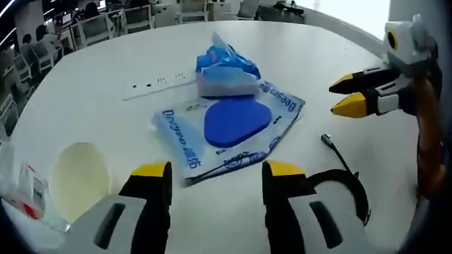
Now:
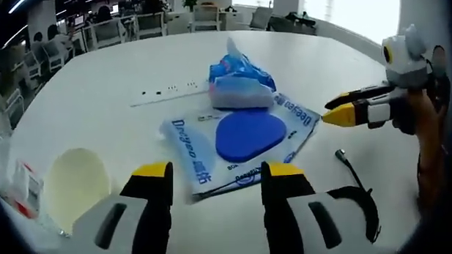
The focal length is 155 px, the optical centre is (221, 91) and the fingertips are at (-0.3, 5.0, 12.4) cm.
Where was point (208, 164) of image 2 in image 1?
[197, 150]
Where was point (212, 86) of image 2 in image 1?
[199, 75]
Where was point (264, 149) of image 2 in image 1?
[250, 134]
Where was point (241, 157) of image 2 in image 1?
[228, 143]
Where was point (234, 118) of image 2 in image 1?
[221, 106]
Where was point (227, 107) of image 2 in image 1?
[214, 96]
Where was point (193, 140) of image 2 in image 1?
[182, 129]
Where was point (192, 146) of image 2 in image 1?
[182, 133]
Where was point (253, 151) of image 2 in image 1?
[240, 137]
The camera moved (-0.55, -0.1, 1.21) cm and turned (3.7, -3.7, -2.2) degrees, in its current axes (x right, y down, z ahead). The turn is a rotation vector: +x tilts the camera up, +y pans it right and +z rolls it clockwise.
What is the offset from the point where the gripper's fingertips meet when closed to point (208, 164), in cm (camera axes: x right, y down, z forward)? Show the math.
In image 1: (197, 150)
Lens distortion: small
Corrected for the turn = (197, 150) rotated by (-3.7, 3.7, 2.2) degrees = (204, 160)
Parallax in x = 204 - 208 = -4 px, too small to triangulate
Depth: about 16.6 cm
Right of the camera: about -1.5 cm
Down from the camera: about 8.5 cm
From the fingertips = (right, down, depth) - fingertips = (-1.5, 8.5, 16.6) - (-0.3, 5.0, 12.4) = (-1.2, 3.5, 4.2) cm
Between the fingers? no
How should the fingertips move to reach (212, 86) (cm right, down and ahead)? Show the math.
In image 1: (199, 75)
Lens distortion: small
Corrected for the turn = (199, 75) rotated by (-3.7, 3.7, 2.2) degrees = (210, 85)
Parallax in x = 210 - 212 = -2 px, too small to triangulate
Depth: about 24.4 cm
Right of the camera = (x - centre x) * depth / focal length = (212 - 221) * 24.4 / 155 = -1.4 cm
Down from the camera = (y - centre y) * depth / focal length = (86 - 91) * 24.4 / 155 = -0.8 cm
From the fingertips = (right, down, depth) - fingertips = (-1.4, -0.8, 24.4) - (-0.3, 5.0, 12.4) = (-1.1, -5.8, 12.0) cm
Between the fingers? no
